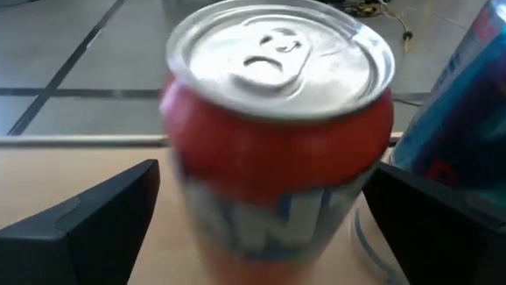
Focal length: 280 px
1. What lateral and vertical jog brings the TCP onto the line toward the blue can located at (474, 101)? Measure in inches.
Right: 2.2 in, then up: 1.4 in
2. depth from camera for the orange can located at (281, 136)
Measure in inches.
Roughly 2.3 in
